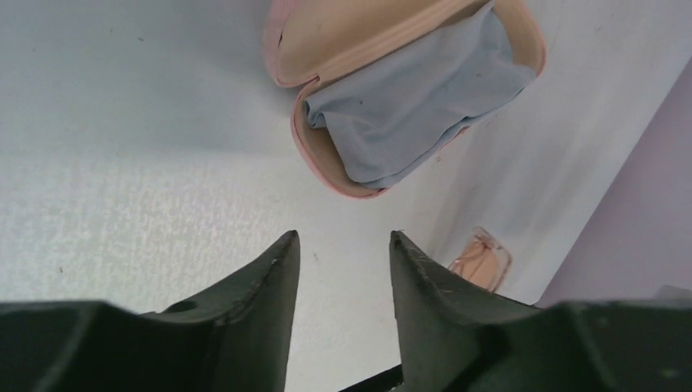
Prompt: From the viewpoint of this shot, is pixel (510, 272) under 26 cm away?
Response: Nope

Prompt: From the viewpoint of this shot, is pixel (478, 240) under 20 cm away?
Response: Nope

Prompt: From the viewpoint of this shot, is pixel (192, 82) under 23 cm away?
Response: Yep

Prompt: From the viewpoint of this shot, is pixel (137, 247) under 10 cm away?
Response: Nope

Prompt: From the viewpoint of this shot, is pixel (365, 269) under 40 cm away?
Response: Yep

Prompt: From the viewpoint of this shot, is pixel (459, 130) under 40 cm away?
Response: Yep

